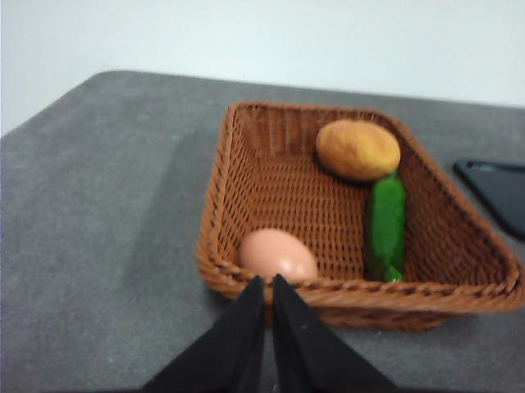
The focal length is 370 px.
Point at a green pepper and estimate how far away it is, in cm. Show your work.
Pixel: (385, 222)
Opposite edges: (366, 225), (404, 227)
Span in pixels = √((404 − 366)² + (227 − 225)²) = 38 px
True span ≈ 2.9 cm
Distance = focal length × true span / span in pixels = 370 × 2.9 / 38 = 28.2 cm
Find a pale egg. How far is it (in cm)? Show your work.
Pixel: (278, 255)
Opposite edges: (238, 253), (315, 258)
Span in pixels = √((315 − 238)² + (258 − 253)²) = 77 px
True span ≈ 5.1 cm
Distance = focal length × true span / span in pixels = 370 × 5.1 / 77 = 24.5 cm
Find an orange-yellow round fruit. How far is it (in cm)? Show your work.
Pixel: (358, 149)
Opposite edges: (316, 147), (400, 153)
Span in pixels = √((400 − 316)² + (153 − 147)²) = 84 px
True span ≈ 8.4 cm
Distance = focal length × true span / span in pixels = 370 × 8.4 / 84 = 37.0 cm
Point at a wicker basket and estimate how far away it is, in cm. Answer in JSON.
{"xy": [222, 205], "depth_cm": 25.7}
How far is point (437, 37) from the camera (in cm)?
66.2
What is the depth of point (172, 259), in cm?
29.4
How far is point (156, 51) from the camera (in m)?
0.68
